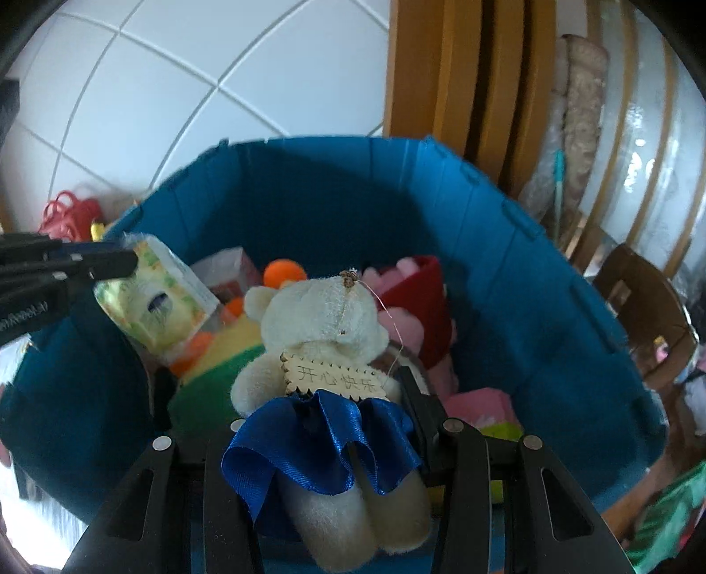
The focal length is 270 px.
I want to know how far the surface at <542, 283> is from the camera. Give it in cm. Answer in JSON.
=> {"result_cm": 18.0}
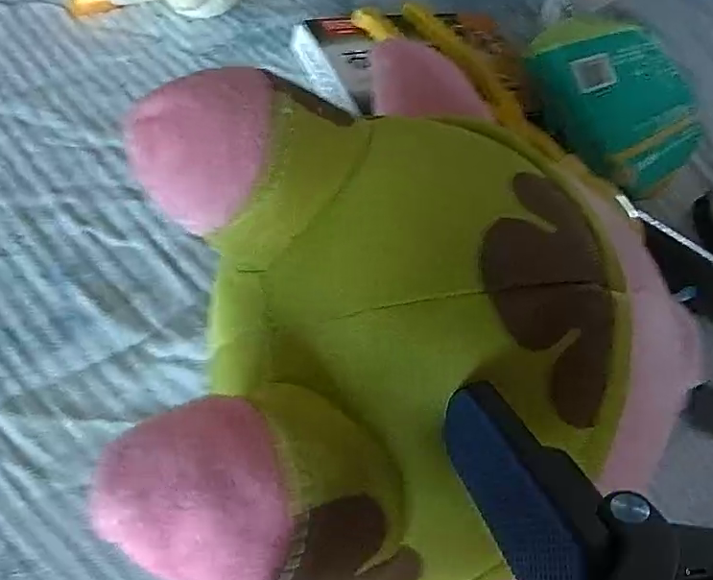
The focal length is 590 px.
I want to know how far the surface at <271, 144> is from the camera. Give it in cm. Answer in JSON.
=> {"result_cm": 12.3}
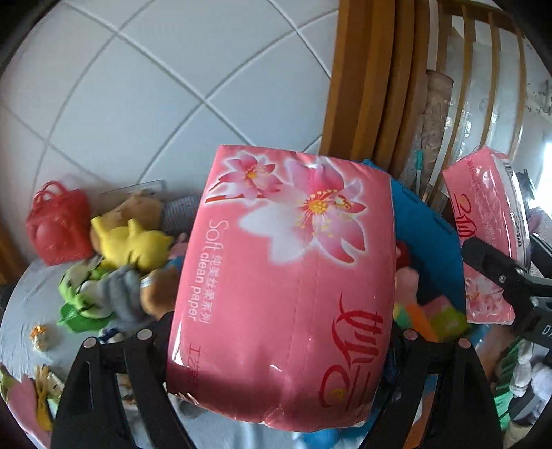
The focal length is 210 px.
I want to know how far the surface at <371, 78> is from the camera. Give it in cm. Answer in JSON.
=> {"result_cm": 55.6}
